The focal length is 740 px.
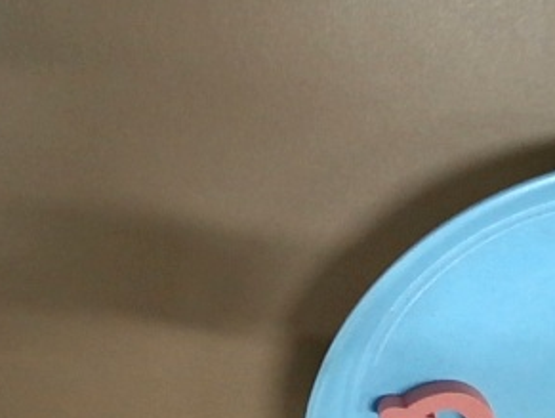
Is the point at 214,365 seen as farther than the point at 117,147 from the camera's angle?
Yes

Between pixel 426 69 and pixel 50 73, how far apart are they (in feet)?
0.36

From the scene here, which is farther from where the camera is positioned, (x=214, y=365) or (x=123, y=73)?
(x=214, y=365)

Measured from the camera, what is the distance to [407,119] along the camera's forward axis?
0.22 metres

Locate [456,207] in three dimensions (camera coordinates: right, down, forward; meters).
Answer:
(0.054, -0.001, 0.230)

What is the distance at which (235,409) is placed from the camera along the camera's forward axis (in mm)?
255

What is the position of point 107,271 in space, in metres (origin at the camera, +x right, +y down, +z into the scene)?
(-0.055, 0.020, 0.238)

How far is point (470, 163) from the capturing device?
225mm

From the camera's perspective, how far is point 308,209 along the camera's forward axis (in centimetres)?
23.1

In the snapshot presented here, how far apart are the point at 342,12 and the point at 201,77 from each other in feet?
0.15

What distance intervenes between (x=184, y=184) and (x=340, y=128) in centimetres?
5.1

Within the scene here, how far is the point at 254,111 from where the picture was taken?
220 mm

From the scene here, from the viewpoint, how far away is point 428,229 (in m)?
0.23

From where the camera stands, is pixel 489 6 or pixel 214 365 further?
pixel 214 365

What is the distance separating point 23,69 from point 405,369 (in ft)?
0.50

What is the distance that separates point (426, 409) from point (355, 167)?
8.3cm

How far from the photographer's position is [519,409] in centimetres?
25.0

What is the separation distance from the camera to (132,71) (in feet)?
0.71

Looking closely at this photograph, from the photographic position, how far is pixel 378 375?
245 mm

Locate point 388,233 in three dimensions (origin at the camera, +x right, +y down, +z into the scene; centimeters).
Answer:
(3.4, 0.8, 23.3)

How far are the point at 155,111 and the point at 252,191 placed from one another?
0.126 ft
